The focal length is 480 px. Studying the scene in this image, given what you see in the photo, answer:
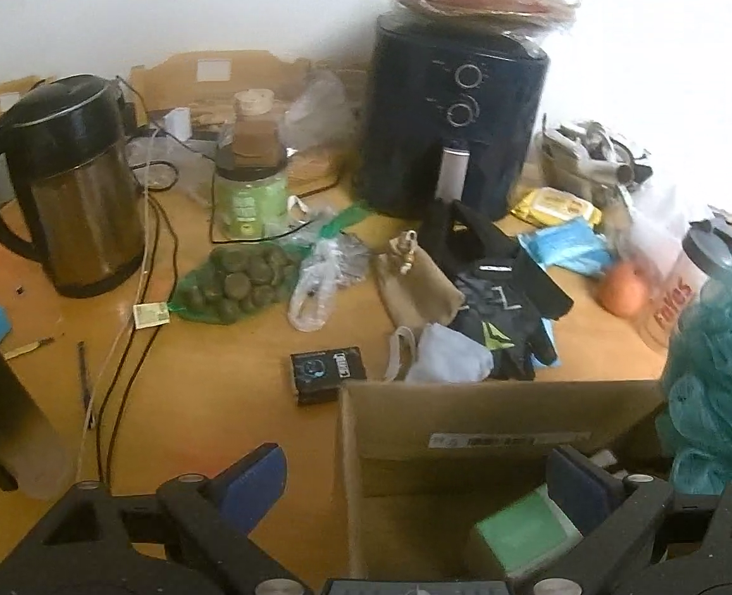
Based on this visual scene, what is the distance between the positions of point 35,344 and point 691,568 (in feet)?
2.007

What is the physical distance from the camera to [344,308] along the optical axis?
21.28 inches

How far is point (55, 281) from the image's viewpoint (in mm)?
511

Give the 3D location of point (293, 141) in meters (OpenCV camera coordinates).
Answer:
(-0.125, -0.263, 0.759)

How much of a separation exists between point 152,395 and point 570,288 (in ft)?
1.756

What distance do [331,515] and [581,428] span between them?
0.697 feet

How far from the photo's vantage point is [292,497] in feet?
1.231

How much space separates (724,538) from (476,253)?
1.512 ft

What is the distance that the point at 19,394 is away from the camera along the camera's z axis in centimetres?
29.8

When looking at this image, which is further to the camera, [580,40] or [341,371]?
[580,40]

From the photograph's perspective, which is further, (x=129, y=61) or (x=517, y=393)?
(x=129, y=61)

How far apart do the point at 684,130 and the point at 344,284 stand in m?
0.885

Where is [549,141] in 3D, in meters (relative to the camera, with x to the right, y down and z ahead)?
(0.280, -0.251, 0.672)

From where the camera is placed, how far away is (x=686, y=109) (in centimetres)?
81.6

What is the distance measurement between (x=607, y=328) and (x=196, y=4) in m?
0.941

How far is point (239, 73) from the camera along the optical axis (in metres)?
0.855

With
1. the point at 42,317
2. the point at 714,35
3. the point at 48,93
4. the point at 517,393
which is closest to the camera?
the point at 517,393

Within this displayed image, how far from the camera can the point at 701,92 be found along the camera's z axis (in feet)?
2.551

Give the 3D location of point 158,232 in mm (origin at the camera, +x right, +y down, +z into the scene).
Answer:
(-297, -97, 624)

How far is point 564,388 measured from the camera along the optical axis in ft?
0.920

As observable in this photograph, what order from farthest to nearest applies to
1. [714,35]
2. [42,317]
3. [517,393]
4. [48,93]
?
[714,35]
[42,317]
[48,93]
[517,393]

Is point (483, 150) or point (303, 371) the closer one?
point (303, 371)

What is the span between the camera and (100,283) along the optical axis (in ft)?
1.728
